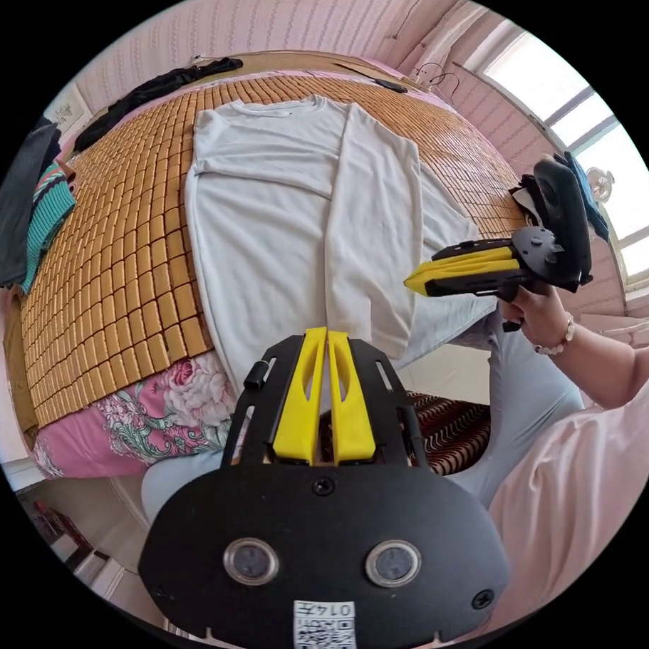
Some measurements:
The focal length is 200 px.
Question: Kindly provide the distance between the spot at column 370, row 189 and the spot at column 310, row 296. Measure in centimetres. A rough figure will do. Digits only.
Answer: 19

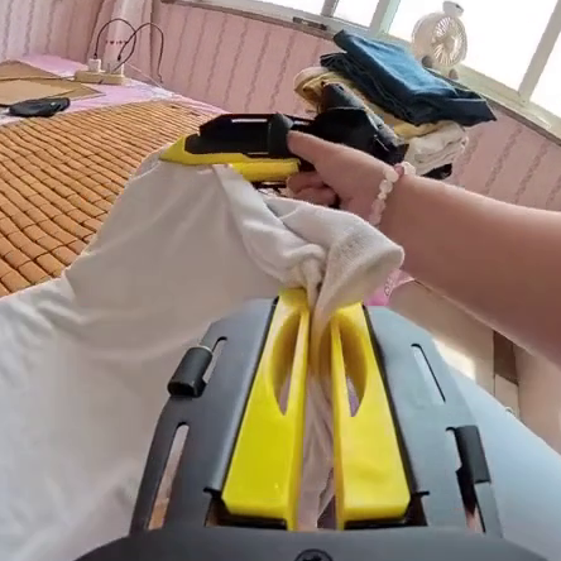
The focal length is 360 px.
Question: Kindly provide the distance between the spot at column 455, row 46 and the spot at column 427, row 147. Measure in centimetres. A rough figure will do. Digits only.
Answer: 88

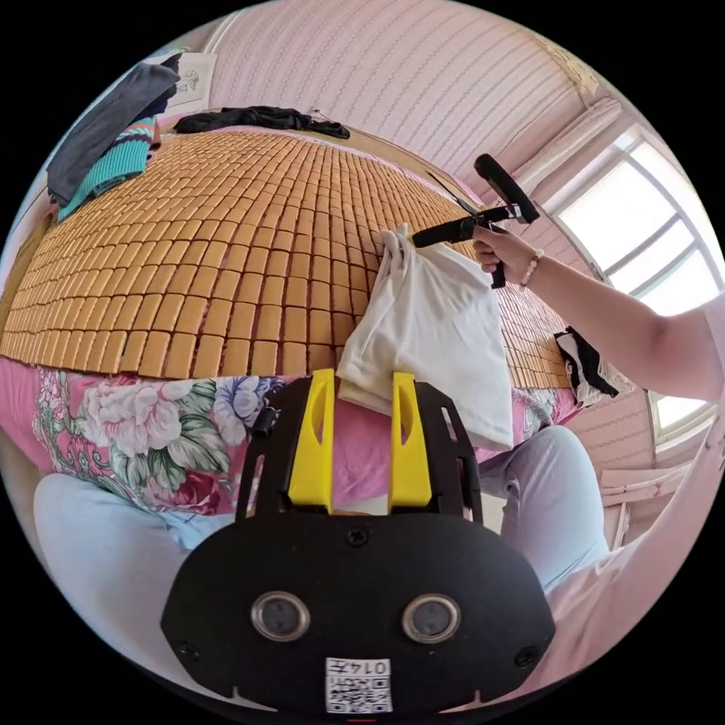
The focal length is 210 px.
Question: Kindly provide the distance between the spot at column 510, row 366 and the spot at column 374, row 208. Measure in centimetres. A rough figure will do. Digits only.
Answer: 38

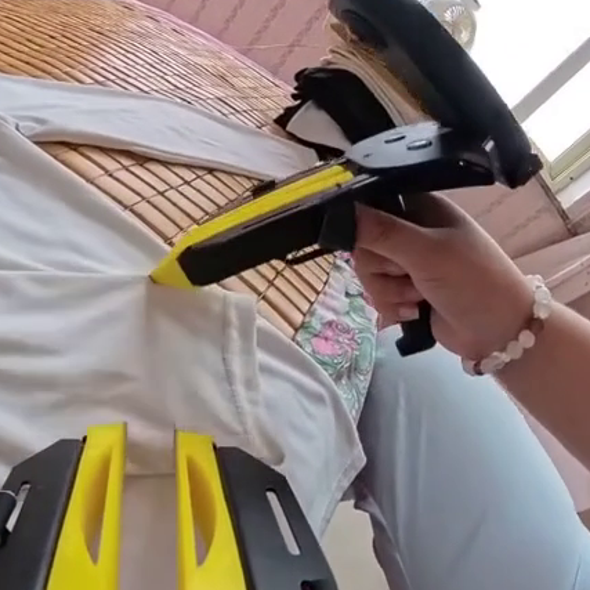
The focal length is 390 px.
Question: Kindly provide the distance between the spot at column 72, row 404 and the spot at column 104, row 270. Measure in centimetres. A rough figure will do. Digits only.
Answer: 9

